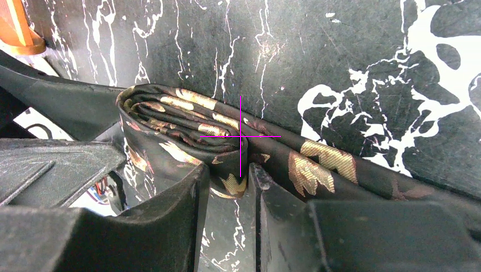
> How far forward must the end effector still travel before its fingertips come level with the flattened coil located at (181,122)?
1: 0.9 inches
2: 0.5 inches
1
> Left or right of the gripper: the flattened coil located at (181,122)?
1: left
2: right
1
